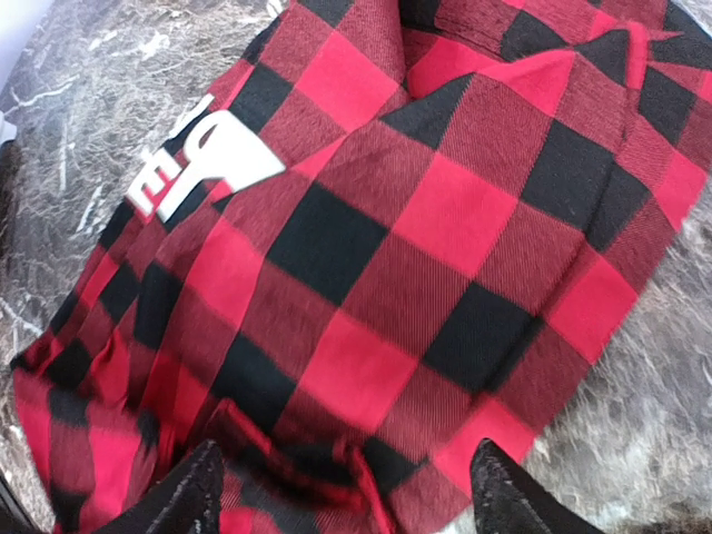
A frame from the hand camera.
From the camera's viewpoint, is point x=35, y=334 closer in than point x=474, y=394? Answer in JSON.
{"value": false}
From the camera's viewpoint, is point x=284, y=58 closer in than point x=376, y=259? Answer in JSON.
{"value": false}
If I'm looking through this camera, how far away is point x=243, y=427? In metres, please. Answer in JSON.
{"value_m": 0.161}
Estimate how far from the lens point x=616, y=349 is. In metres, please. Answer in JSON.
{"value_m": 0.135}
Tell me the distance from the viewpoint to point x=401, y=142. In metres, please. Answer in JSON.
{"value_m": 0.154}
